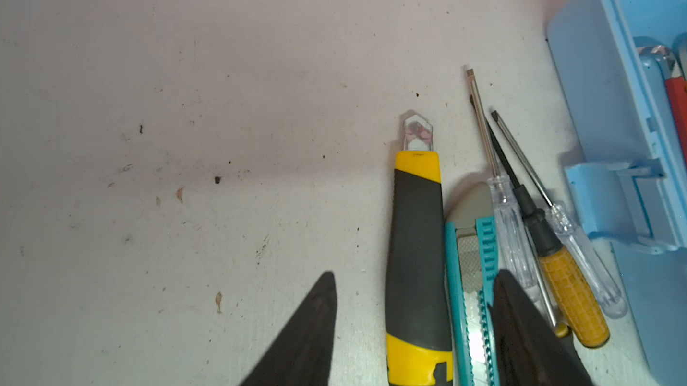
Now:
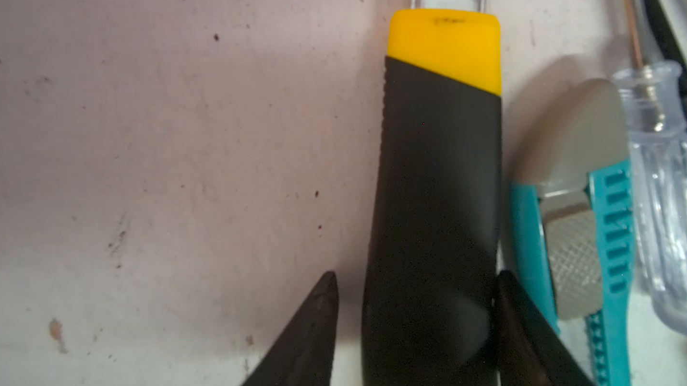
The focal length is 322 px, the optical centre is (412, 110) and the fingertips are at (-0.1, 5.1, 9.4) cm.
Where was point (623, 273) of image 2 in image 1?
[492, 270]
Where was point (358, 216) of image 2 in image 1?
[376, 241]
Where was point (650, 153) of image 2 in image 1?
[502, 213]
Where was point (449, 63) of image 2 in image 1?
[419, 170]
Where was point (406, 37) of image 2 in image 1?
[402, 161]
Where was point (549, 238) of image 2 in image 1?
[459, 247]
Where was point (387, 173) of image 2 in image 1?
[393, 215]
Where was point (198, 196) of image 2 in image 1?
[303, 228]
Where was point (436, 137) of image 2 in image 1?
[414, 200]
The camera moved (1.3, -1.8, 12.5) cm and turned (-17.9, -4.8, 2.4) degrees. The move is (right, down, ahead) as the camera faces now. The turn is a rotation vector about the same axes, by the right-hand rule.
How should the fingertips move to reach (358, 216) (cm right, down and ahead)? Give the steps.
Match in image 1: (376, 241)
Lens distortion: small, but non-square pixels can throw off triangulation
Estimated depth: about 9.6 cm
Right of the camera: about -1.6 cm
Down from the camera: about 3.0 cm
From the fingertips = (right, down, depth) - fingertips = (-1.6, 3.0, 9.6) - (-0.1, 5.1, 9.4) = (-1.5, -2.1, 0.2) cm
Between the fingers? no
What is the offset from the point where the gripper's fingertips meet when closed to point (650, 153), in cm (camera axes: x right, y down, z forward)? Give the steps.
Match in image 1: (502, 213)
Lens distortion: small
Without the rotation = (502, 213) rotated by (17.9, 4.8, -2.4) degrees = (529, 106)
Parallax in x = 529 - 650 = -121 px
Pixels from centre = 529 - 412 = 117 px
Depth = (focal length * move right - pixels from centre * move ahead) / parallax = (322 * 1.3 - 117 * 12.5) / (-121) = (418.6 - 1462.5) / (-121) = -1043.9 / (-121) = 8.6 cm
Right of the camera = (x - centre x) * depth / focal length = (650 - 412) * 8.6 / 322 = 6.4 cm
Down from the camera = (y - centre y) * depth / focal length = (153 - 110) * 8.6 / 322 = 1.1 cm
From the fingertips = (right, down, depth) - fingertips = (6.4, 1.1, 8.6) - (-0.1, 5.1, 9.4) = (6.5, -4.0, -0.8) cm
Between the fingers? no
